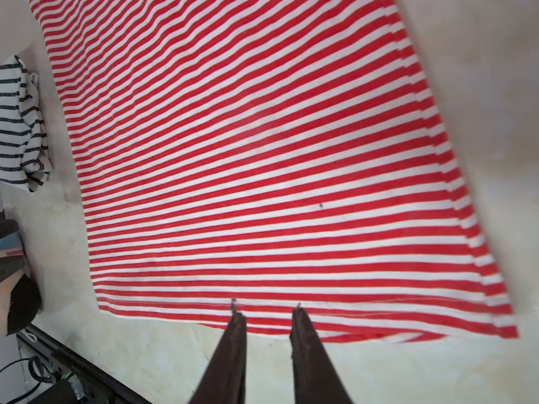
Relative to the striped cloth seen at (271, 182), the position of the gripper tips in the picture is lower.
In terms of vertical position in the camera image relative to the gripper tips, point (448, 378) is further down.
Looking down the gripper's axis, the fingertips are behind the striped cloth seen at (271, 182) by 4.6 inches.
